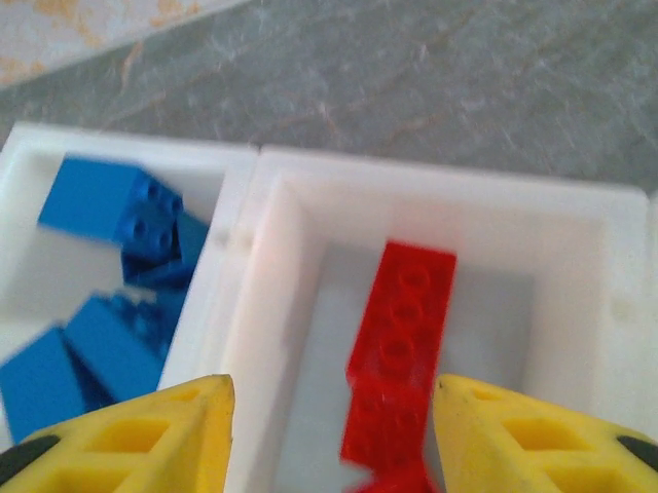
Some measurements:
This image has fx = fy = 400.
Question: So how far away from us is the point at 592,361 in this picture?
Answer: 106 millimeters.

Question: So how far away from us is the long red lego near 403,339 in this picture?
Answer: 153 millimeters.

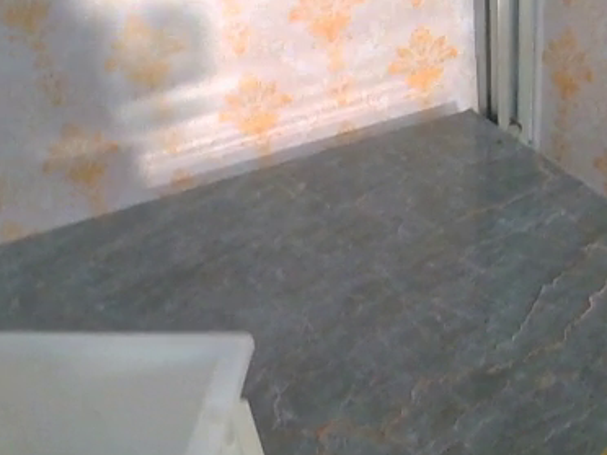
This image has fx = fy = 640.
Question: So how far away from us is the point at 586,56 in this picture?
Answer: 455 millimeters.

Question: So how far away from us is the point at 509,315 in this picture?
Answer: 317 millimeters.

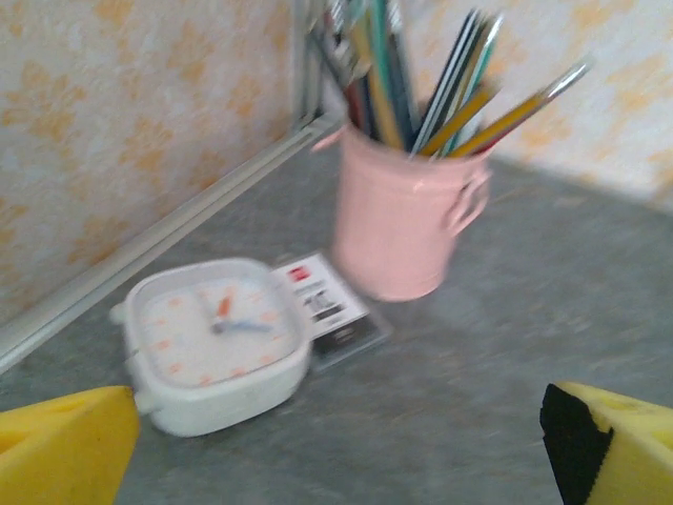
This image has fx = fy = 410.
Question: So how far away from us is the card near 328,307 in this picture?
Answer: 276 millimeters.

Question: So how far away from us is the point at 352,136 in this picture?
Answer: 238 millimeters.

